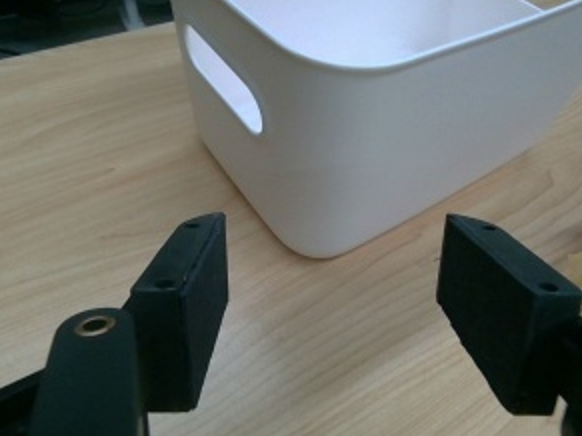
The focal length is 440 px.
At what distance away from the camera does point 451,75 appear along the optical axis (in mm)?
182

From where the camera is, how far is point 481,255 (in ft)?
0.279

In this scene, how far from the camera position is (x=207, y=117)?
0.932 ft

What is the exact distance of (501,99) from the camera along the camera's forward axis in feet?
0.756

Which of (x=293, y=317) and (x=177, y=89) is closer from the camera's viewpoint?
(x=293, y=317)

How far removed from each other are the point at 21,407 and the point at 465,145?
243 millimetres

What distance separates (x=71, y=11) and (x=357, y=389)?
1908 millimetres

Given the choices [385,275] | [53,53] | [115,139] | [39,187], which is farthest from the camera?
[53,53]

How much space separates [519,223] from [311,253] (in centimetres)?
15.7

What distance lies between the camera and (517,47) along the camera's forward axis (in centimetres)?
19.6

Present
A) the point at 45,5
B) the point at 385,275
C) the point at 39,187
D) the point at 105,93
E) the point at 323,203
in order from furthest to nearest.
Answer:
the point at 45,5 > the point at 105,93 > the point at 39,187 > the point at 385,275 > the point at 323,203

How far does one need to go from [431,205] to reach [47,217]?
10.20 inches

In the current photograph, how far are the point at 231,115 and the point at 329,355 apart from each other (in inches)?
5.70

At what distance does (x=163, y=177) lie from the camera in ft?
1.030

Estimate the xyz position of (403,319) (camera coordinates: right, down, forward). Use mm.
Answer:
(67, 60, 259)

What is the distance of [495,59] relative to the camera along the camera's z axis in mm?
192

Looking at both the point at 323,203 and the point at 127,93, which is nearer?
the point at 323,203

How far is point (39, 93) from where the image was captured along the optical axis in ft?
1.190

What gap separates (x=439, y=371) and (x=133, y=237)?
0.203 metres

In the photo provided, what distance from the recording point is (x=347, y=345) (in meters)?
0.247

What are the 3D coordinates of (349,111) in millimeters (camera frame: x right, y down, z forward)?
(23, -43, 175)

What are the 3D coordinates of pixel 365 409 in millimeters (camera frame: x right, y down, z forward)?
(39, 101, 227)

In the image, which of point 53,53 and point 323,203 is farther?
point 53,53
